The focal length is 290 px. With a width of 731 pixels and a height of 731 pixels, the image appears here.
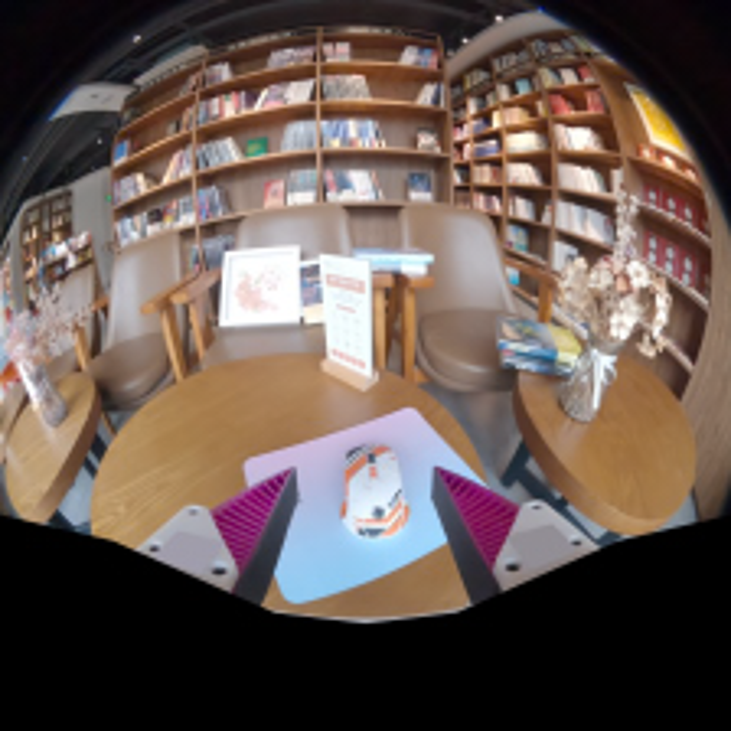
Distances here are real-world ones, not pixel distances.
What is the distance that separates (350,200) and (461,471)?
1730mm

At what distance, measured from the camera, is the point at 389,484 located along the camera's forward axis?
0.899ft

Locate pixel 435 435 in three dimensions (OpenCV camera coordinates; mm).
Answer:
(97, 99, 380)

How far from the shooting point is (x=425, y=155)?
1.502 metres

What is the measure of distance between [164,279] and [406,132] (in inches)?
72.09

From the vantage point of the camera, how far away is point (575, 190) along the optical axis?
1312 mm

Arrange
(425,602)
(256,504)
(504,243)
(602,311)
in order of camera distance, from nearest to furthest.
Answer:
1. (256,504)
2. (425,602)
3. (602,311)
4. (504,243)

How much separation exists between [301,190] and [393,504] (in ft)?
5.981

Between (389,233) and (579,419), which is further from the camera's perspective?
(389,233)

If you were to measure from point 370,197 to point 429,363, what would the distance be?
131.2 centimetres

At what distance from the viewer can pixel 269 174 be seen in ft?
5.333

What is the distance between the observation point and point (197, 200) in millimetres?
1416

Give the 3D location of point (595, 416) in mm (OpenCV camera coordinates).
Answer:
(422, 95, 387)

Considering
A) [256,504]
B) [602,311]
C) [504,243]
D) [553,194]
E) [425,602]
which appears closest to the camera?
[256,504]

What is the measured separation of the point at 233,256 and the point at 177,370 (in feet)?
1.451

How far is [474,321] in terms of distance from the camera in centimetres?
95.2

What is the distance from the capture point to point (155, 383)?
72.2cm

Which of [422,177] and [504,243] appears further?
[504,243]

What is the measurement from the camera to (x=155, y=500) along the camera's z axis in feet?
0.865

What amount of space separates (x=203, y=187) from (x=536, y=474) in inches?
96.59

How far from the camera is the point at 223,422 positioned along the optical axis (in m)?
0.402

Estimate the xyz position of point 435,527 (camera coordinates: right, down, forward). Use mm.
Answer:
(75, 175, 265)

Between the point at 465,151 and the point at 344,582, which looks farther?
the point at 465,151
